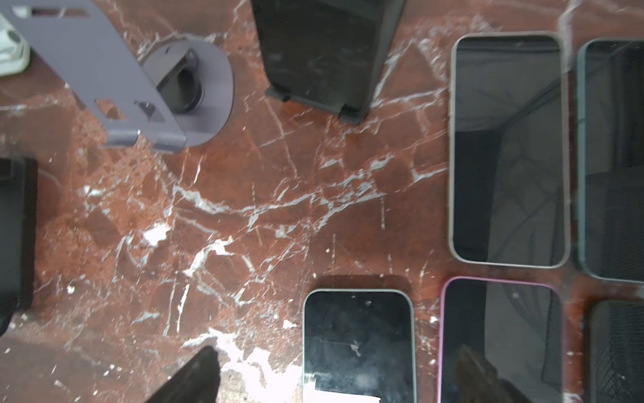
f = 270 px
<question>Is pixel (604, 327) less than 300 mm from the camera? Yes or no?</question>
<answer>Yes</answer>
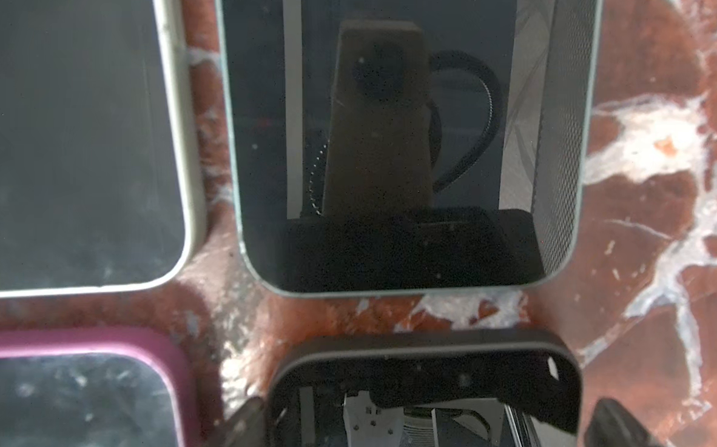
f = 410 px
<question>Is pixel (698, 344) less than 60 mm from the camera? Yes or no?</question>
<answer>No</answer>
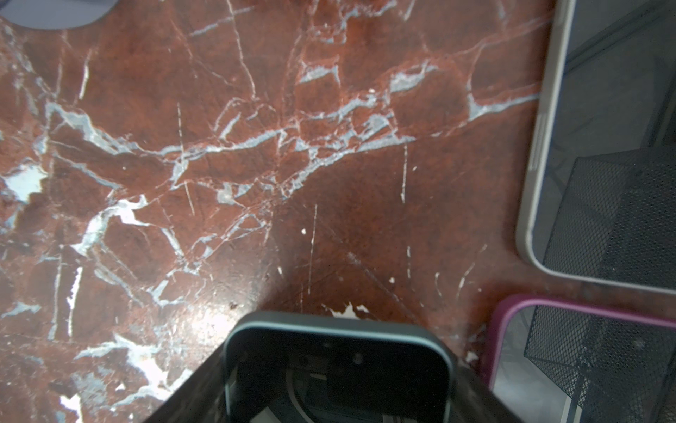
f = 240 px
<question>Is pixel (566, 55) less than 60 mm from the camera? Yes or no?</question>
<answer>No</answer>
